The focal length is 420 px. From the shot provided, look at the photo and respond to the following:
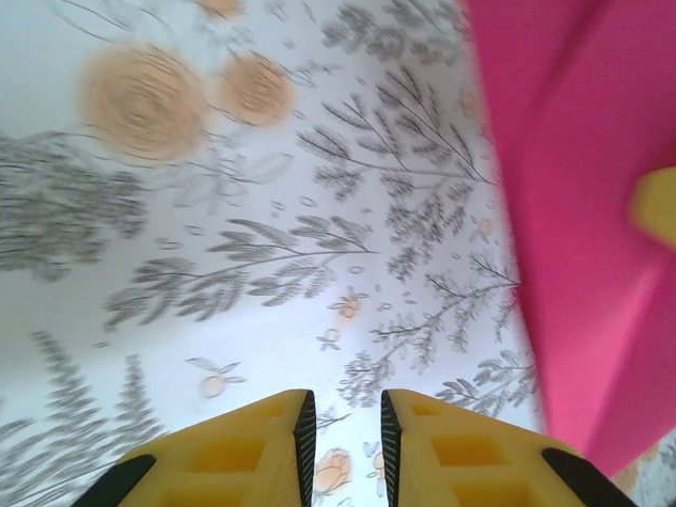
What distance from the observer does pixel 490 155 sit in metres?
0.232

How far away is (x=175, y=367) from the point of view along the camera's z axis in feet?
0.487

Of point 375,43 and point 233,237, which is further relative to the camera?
point 375,43

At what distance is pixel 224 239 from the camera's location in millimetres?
159

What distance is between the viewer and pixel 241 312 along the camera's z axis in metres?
0.161

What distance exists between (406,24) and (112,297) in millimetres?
183

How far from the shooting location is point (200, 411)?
0.152 m

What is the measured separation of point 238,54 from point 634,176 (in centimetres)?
14.6

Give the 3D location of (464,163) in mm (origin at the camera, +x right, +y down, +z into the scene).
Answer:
(67, -48, 222)

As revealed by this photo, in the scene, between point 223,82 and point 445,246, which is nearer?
point 223,82

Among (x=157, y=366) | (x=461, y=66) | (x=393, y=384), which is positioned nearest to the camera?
(x=157, y=366)

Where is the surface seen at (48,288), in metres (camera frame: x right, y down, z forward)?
(-0.092, 0.011, 0.131)

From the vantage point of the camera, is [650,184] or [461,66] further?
[461,66]

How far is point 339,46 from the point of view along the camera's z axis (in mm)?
187

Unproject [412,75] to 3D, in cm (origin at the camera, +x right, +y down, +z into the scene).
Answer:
(3.7, -8.9, 20.7)

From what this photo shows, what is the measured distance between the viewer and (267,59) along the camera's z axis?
0.170 metres

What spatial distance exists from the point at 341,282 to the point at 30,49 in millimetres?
136

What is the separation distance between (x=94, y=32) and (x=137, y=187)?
54 mm

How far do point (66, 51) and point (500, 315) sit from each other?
0.227 m

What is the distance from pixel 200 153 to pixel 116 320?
0.218ft

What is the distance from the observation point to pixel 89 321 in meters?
0.136

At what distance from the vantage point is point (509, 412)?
232 mm

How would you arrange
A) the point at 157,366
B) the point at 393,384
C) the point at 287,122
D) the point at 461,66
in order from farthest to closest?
the point at 461,66 → the point at 393,384 → the point at 287,122 → the point at 157,366
